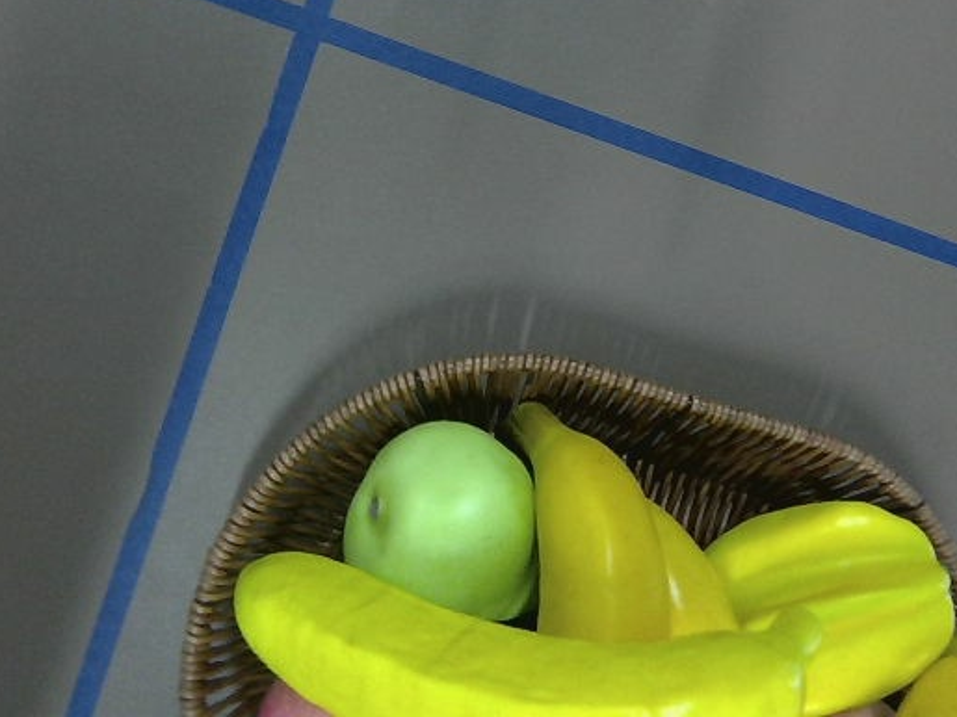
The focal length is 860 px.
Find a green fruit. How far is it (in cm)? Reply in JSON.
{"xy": [443, 513], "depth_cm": 28.5}
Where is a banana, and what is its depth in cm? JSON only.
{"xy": [603, 576], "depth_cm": 26.4}
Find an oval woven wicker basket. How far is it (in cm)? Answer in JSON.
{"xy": [723, 465], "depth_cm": 34.8}
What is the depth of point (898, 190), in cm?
37.6
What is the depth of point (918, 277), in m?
0.38
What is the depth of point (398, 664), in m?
0.24
